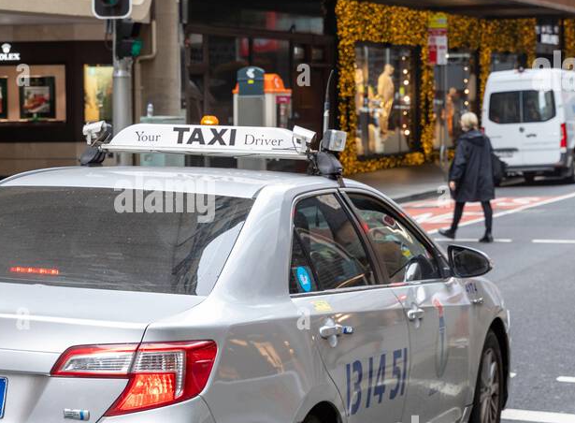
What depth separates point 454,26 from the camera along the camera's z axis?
140 feet

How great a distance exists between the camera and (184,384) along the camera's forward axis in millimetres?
4687

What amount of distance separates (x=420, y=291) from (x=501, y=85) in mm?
26894

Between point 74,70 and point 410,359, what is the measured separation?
2490cm

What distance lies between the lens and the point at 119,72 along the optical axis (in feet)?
50.6

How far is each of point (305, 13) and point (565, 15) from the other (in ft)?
46.3

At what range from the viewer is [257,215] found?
5.55m

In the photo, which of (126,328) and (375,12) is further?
(375,12)

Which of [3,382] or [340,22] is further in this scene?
[340,22]

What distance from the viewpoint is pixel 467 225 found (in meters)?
22.6

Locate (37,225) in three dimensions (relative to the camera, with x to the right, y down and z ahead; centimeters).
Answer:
(-93, 5, 560)

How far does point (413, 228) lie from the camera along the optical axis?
718cm

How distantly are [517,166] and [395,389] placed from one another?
2711 centimetres

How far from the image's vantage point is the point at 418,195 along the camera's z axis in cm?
2934

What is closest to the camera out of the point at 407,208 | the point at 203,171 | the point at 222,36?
the point at 203,171

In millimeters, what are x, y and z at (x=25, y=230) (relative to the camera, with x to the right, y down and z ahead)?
(-972, 71, 5564)

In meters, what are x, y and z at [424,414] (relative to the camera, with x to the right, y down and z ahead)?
(0.60, 0.89, 6.70)

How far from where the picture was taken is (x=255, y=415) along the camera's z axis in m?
4.95

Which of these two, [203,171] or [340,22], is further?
[340,22]

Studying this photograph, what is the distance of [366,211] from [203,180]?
1076 millimetres

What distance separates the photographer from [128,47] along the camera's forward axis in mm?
15619

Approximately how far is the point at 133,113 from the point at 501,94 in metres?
8.49

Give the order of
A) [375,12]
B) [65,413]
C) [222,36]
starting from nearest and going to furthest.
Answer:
[65,413]
[222,36]
[375,12]
